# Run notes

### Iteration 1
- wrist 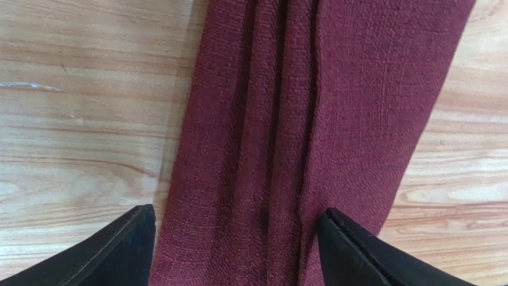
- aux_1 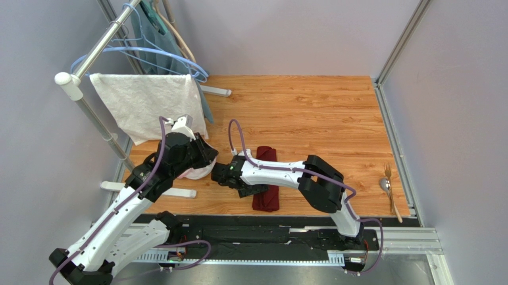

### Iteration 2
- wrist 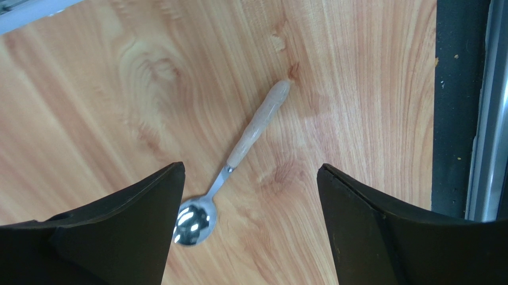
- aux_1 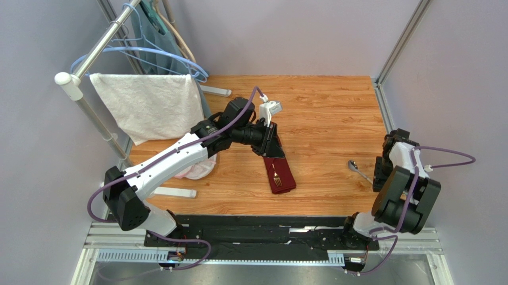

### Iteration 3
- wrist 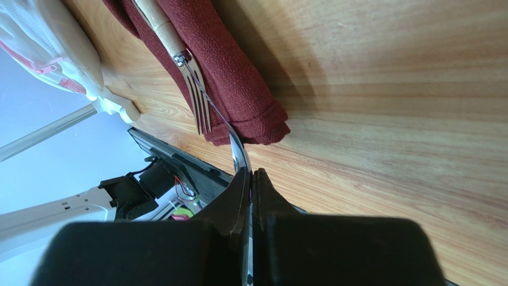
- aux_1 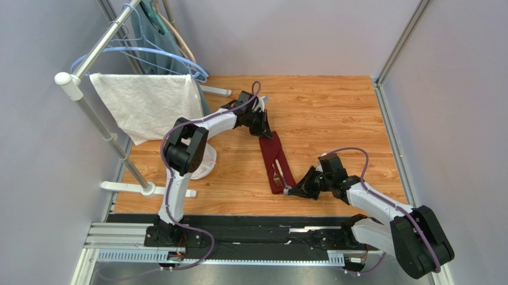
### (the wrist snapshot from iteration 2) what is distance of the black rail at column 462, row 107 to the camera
17.0cm

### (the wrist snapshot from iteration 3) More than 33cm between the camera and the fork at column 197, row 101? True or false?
false

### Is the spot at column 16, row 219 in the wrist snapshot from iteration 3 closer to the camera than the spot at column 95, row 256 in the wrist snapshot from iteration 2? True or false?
false

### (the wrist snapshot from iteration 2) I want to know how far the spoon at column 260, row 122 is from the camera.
18.3cm

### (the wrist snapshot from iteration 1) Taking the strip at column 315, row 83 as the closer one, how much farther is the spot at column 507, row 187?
9.6cm

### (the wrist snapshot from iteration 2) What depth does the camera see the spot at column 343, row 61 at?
15.9cm

